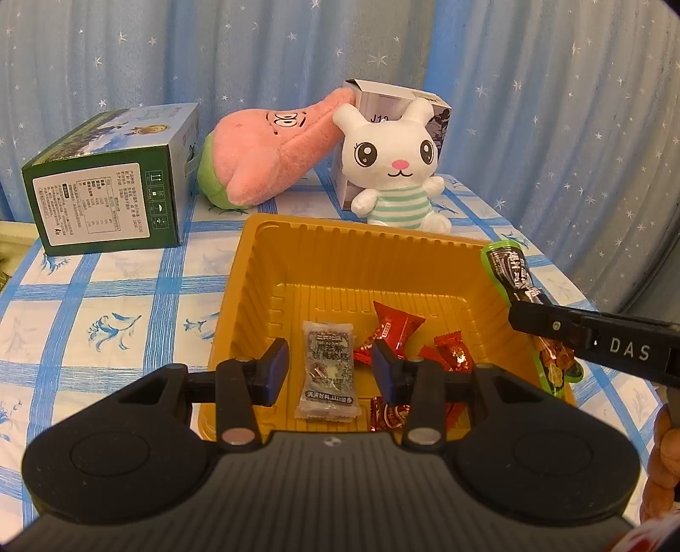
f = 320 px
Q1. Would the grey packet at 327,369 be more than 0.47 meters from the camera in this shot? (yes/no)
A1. No

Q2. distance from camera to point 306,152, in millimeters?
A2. 406 millimeters

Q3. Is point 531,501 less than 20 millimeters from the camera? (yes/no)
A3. No

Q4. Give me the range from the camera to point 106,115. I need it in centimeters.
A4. 39.0 centimeters

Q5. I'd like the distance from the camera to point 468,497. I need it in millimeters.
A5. 41 millimeters

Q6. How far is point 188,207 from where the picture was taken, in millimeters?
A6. 409 millimeters

